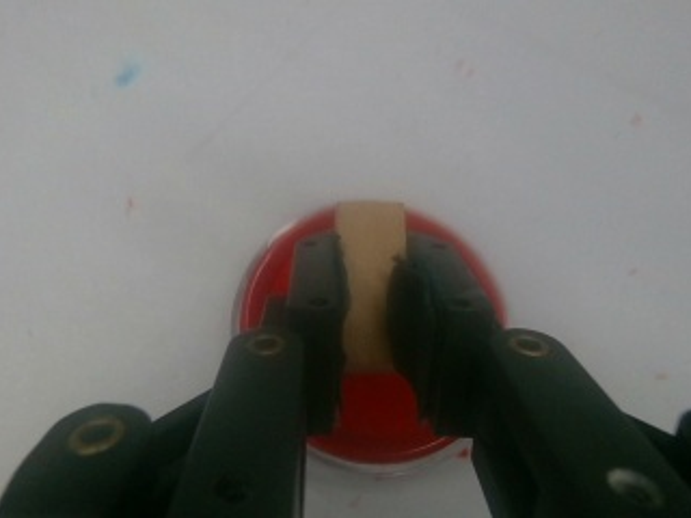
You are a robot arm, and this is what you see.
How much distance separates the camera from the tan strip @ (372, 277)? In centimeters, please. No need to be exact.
10 cm
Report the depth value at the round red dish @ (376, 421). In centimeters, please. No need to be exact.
12 cm
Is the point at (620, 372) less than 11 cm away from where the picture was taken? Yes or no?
no
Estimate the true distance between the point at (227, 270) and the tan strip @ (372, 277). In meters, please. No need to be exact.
0.07 m
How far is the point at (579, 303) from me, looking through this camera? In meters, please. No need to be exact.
0.16 m
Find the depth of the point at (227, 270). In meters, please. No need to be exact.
0.15 m
